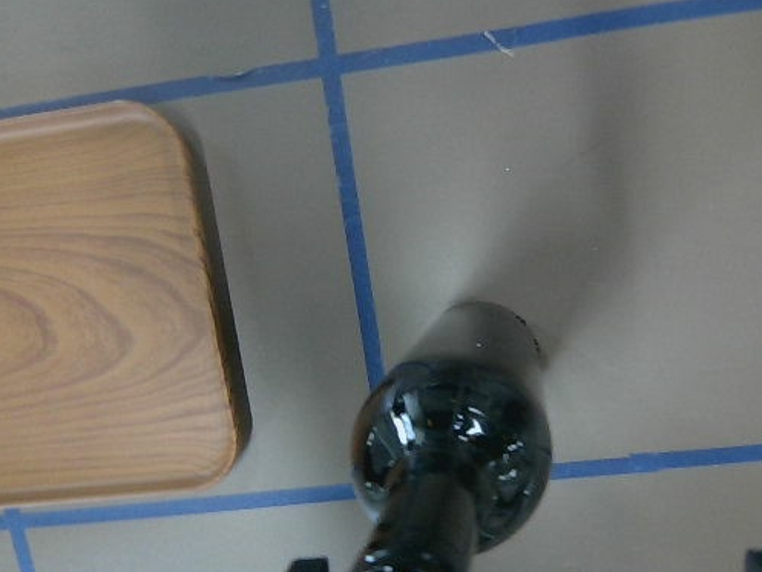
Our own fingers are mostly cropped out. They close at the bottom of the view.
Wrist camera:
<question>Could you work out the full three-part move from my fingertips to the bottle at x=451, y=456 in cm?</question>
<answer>2.1 cm left, 0.4 cm up and 6.7 cm forward</answer>
